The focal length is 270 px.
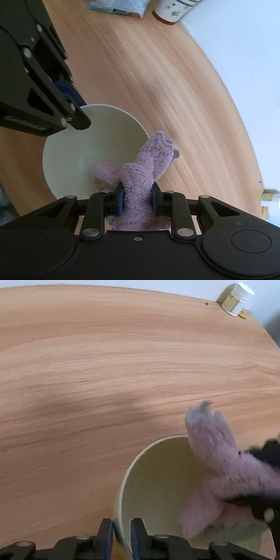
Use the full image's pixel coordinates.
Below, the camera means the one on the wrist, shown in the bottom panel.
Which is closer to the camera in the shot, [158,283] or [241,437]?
[241,437]

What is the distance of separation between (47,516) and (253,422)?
28.1 cm

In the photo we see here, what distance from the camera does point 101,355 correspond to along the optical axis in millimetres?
287

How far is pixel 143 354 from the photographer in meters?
0.315

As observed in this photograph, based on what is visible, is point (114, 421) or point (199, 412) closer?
point (199, 412)

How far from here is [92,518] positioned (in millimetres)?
189

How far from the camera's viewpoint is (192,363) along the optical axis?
1.136ft

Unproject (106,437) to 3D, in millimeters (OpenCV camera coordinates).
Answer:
(-30, 15, 234)

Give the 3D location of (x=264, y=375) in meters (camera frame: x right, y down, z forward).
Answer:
(0.214, -0.082, 0.419)

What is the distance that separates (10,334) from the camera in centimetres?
25.7

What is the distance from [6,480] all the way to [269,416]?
13.81 inches

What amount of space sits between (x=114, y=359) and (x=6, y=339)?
12.2 centimetres

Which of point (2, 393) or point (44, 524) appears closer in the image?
point (44, 524)

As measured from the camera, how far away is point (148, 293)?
0.410 m

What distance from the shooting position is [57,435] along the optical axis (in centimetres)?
21.6

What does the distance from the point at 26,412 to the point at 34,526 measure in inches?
3.88

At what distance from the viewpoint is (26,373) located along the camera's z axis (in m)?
0.237
